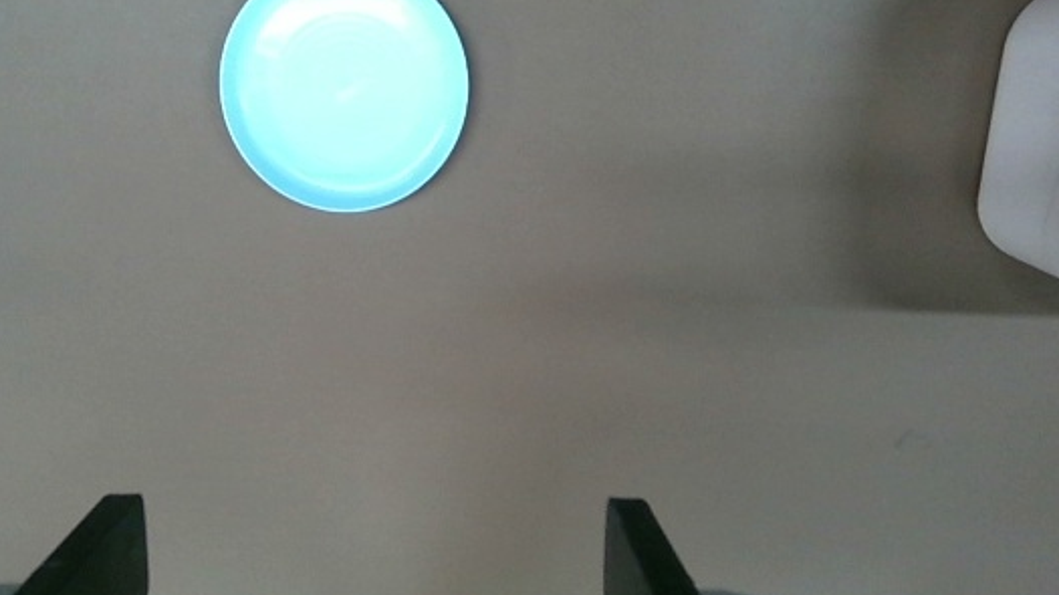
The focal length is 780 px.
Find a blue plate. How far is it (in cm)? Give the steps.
Location: (343, 61)
Edges: (220, 83), (466, 83)
Size in the image = 466 − 220 = 246 px
Actual size ≈ 18.3 cm
Depth = focal length × actual size ÷ size in the image = 780 × 18.3 ÷ 246 = 58.0 cm
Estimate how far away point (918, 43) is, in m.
0.551
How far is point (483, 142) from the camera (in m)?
0.592
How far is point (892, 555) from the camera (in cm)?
64.3
